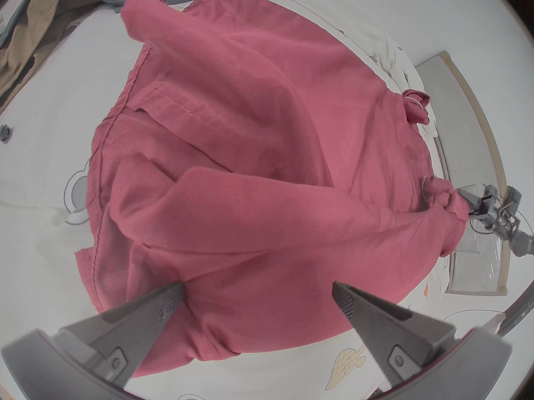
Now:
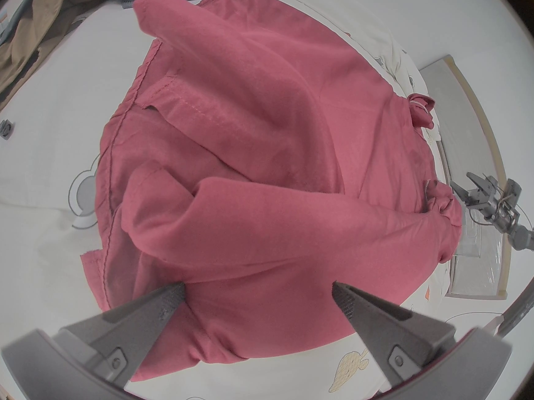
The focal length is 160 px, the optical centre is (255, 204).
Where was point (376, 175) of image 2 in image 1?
[368, 171]
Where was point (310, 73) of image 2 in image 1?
[299, 72]
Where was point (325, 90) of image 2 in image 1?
[314, 88]
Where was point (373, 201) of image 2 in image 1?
[366, 196]
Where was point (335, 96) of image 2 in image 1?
[324, 94]
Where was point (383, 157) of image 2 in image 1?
[376, 153]
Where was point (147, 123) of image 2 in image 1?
[137, 124]
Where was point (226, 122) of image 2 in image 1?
[213, 121]
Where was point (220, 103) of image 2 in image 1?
[208, 103]
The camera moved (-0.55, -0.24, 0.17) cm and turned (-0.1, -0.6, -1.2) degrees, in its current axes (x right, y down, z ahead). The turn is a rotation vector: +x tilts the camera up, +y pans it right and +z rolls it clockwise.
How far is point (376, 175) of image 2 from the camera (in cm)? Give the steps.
In image 1: (368, 171)
Lens distortion: too large to triangulate
Depth by eye ≈ 13.6 cm
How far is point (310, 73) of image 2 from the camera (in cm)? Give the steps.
In image 1: (299, 72)
Lens distortion: too large to triangulate
Depth by eye ≈ 11.7 cm
